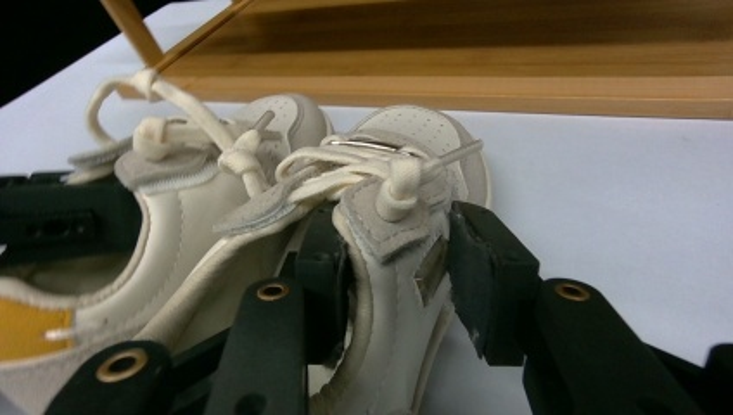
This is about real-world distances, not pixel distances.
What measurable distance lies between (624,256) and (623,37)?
0.156m

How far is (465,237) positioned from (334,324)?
0.034m

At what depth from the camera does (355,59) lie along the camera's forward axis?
0.271m

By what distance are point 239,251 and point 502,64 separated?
0.653 ft

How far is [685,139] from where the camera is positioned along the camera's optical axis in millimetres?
163

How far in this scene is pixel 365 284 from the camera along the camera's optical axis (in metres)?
0.080

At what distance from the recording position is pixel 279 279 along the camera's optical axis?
0.074m

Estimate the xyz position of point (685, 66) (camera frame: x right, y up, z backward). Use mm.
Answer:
(161, 71, -188)

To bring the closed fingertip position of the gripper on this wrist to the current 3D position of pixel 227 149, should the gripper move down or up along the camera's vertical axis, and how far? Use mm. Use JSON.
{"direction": "up", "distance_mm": 25}

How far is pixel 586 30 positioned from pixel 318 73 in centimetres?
17.5

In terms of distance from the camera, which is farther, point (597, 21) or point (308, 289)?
point (597, 21)

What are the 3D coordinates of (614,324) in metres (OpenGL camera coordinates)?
(0.040, -0.019, -0.060)

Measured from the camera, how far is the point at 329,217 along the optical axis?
92 mm

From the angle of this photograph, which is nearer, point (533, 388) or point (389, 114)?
point (533, 388)

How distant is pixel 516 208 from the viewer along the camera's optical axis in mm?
157

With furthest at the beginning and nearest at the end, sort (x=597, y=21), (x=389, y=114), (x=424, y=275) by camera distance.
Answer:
(x=597, y=21) → (x=389, y=114) → (x=424, y=275)

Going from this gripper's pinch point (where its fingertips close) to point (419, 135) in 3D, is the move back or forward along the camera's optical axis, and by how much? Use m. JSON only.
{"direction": "forward", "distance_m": 0.033}

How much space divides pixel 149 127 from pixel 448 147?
10.6 cm

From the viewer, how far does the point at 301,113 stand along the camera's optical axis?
177 millimetres

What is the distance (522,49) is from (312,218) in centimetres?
20.5

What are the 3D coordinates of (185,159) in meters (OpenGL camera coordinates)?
(-0.063, 0.016, -0.130)

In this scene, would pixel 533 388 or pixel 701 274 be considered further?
pixel 701 274

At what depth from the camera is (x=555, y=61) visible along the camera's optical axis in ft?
0.707

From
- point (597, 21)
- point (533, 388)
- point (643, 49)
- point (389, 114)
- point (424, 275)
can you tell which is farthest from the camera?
point (597, 21)

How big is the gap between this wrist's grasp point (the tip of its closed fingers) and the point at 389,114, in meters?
0.068

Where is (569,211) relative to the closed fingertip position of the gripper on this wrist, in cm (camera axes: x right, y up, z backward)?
(7.3, 0.5, -3.8)

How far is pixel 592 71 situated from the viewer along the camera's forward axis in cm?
20.1
